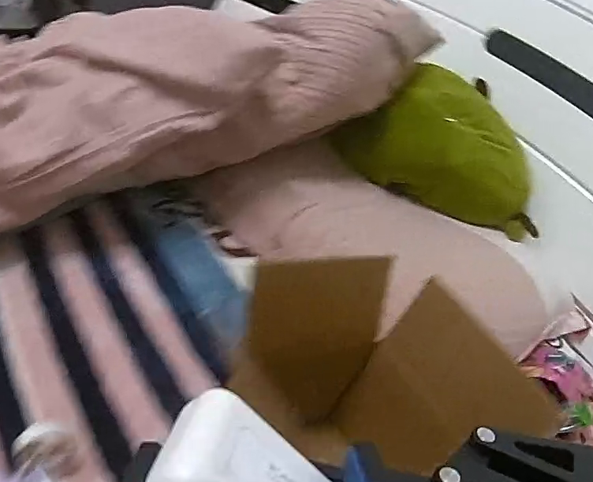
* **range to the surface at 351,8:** 61.7 cm.
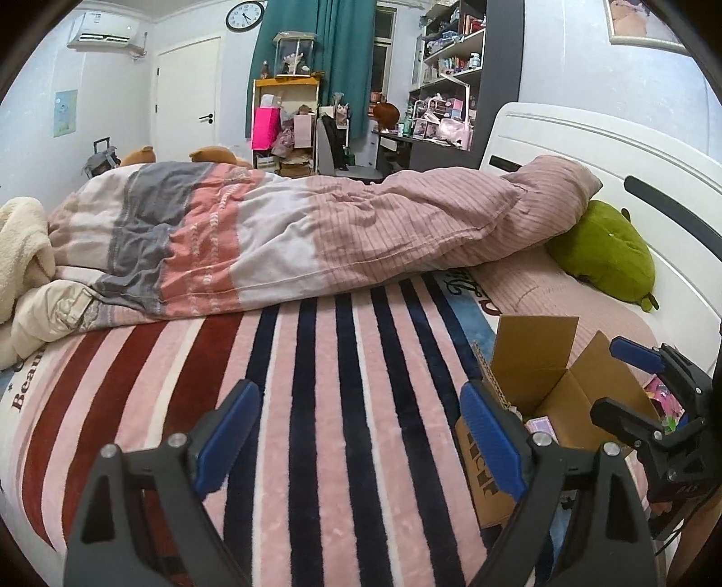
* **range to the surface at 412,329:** 48.7 cm.
